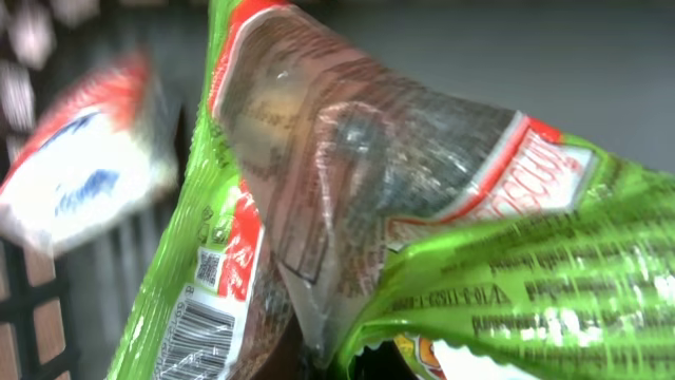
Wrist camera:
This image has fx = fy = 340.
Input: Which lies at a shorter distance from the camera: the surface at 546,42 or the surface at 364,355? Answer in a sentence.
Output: Between the surface at 364,355 and the surface at 546,42, the nearer to the camera turns out to be the surface at 364,355.
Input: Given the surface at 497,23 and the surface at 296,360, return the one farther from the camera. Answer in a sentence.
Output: Given the surface at 497,23 and the surface at 296,360, the farther one from the lens is the surface at 497,23.
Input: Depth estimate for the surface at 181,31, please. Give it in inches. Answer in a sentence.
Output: From the lens, the surface at 181,31 is about 7.4 inches away.
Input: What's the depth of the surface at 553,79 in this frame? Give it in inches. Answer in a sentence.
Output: The z-distance from the camera to the surface at 553,79 is 8.1 inches.
